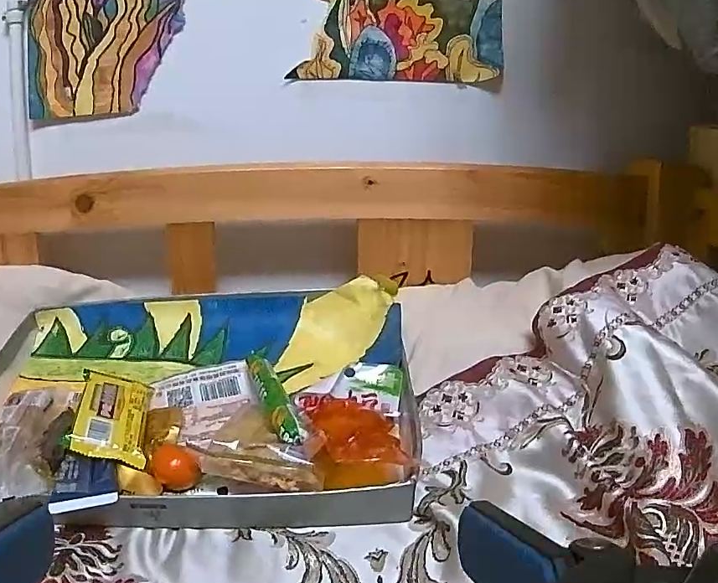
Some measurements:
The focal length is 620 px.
How far does the floral bedspread near (627, 449) lie from the point of view of this shot in centimeters? No need to be exact.

roughly 38 centimetres

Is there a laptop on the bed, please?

No, there isn't.

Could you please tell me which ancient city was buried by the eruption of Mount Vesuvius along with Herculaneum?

Pompeii was buried along with Herculaneum in AD 79.

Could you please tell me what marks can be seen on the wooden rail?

The wooden rail has dark, roundish knots in its grain.

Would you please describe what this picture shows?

A shallow box of packaged snacks and other small items sits on a bed with a patterned satiny cover, in front of a wooden rail and a pale wall with colorful artwork.

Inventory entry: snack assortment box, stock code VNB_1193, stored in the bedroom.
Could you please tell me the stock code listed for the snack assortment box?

The stock code is VNB_1193.

